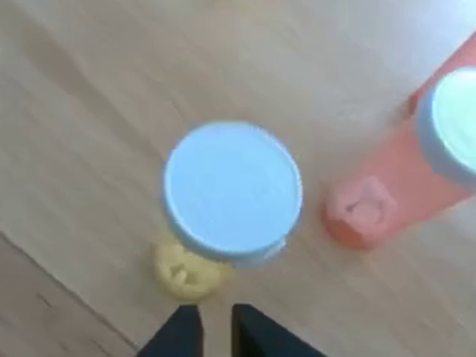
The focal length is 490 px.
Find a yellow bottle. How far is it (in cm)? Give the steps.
Position in the image: (231, 195)
Endpoints: (164, 204), (295, 222)
Size in pixels = sqrt((295 - 164)^2 + (222 - 204)^2) = 132 px
Physical size ≈ 2.4 cm
Distance from the camera = focal length * physical size / size in pixels = 490 * 2.4 / 132 = 8.9 cm
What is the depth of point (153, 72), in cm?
16.8
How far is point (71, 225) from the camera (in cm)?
14.8
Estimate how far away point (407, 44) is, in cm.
18.6
